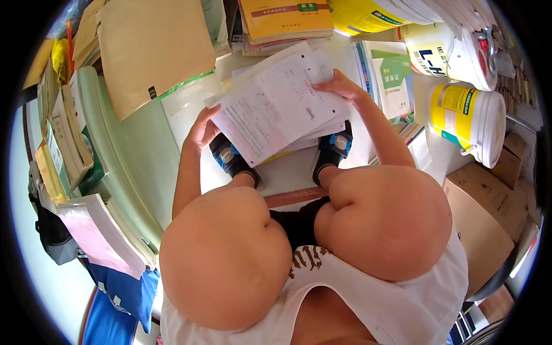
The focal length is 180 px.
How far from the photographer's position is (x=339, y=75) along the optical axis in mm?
390

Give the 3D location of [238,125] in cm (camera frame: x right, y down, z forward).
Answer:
(-11.1, -12.4, 45.3)

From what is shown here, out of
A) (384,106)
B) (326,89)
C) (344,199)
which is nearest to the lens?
(344,199)

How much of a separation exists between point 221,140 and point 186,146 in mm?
133

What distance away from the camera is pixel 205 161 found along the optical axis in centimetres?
71.6

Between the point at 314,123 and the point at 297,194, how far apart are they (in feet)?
0.95

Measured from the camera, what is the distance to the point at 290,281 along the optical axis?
236mm

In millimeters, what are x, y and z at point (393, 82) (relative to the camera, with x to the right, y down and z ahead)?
(389, -305, 456)

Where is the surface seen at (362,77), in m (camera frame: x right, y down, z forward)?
(0.282, -0.323, 0.493)

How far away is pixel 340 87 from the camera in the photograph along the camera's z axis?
0.41m

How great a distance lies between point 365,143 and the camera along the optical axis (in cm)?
65.2

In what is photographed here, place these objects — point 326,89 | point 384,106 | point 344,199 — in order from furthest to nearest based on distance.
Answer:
point 384,106 → point 326,89 → point 344,199

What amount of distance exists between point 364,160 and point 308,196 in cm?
28.6

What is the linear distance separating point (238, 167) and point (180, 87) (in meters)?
0.32

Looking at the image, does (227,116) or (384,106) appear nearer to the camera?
(227,116)

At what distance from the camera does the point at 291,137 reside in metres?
0.48

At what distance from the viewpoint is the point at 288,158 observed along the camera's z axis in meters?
0.62

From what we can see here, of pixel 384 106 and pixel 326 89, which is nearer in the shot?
pixel 326 89

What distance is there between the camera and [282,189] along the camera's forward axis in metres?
0.64

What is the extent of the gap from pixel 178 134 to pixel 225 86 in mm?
239

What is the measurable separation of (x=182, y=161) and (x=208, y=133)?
10.5 centimetres

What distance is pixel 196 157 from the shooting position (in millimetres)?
420
